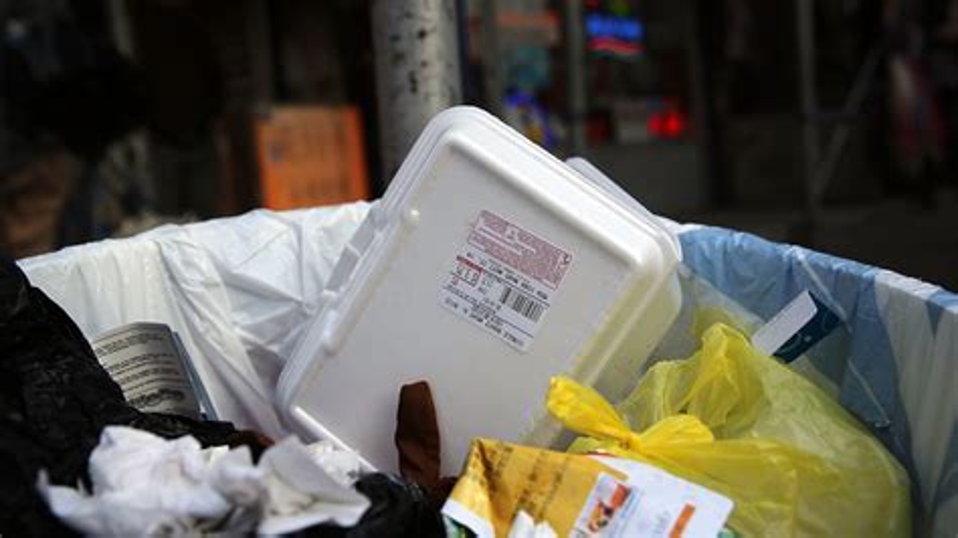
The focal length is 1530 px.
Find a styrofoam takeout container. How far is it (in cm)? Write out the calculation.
Location: (480, 294)
Edge pixels: (281, 411), (641, 209)
Span in pixels = sqrt((641 - 281)**2 + (411 - 209)**2) = 413 px
Actual span ~ 26.1 cm
Depth = focal length * actual span / span in pixels = 1530 * 26.1 / 413 = 96.7 cm
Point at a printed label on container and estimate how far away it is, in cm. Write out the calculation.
Location: (504, 280)
Edge pixels: (496, 215), (514, 346)
Span in pixels = sqrt((514 - 496)**2 + (346 - 215)**2) = 132 px
Actual span ~ 8.3 cm
Depth = focal length * actual span / span in pixels = 1530 * 8.3 / 132 = 96.2 cm
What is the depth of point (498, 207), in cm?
95.3
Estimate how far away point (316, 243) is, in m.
1.183
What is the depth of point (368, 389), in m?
0.994
